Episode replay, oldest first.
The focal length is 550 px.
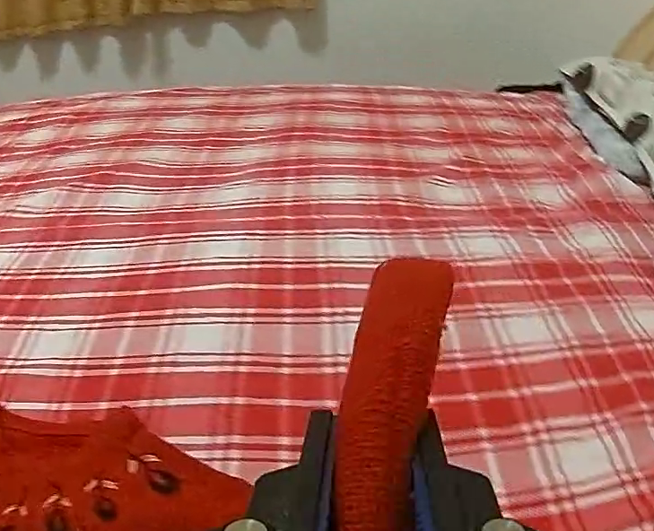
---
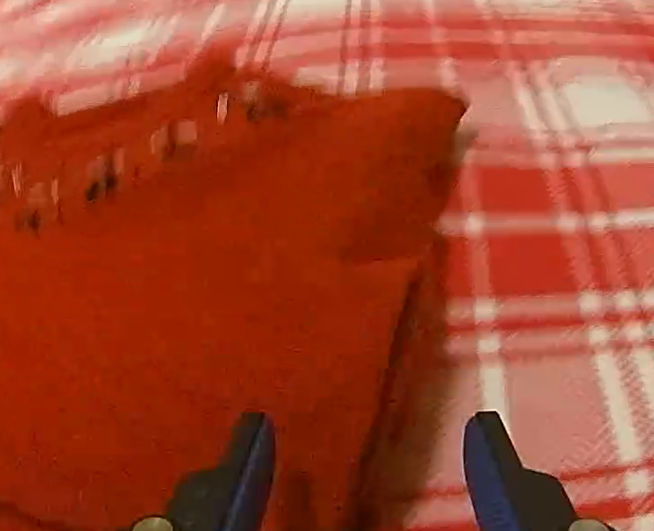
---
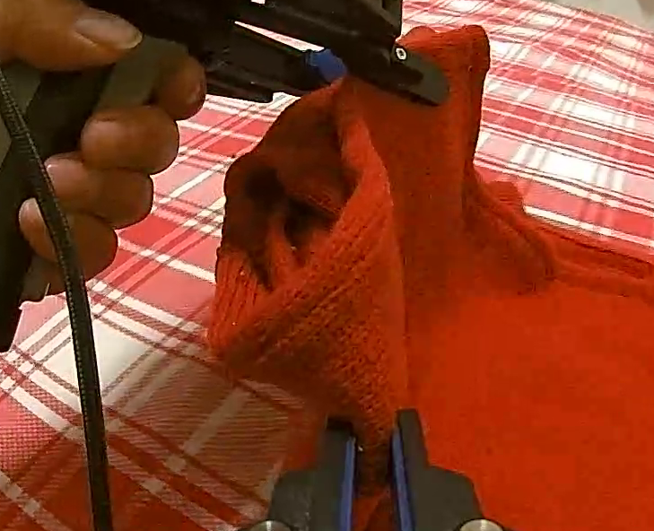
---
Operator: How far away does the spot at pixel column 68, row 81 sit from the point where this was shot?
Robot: 13.2 centimeters.
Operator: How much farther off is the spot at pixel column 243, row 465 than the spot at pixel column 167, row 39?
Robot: 5.2 centimeters.
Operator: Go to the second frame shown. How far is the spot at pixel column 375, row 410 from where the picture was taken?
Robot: 14.1 centimeters.
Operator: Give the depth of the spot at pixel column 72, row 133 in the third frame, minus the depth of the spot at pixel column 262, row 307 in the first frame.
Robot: -43.2 centimeters.
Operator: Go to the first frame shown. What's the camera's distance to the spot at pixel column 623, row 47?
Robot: 136.0 centimeters.
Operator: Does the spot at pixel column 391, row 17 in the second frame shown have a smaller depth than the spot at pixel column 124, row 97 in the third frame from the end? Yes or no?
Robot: Yes.
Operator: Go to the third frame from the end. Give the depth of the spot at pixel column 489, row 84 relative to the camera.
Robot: 200.7 centimeters.
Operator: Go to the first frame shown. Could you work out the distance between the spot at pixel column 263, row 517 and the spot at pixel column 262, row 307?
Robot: 48.9 centimeters.
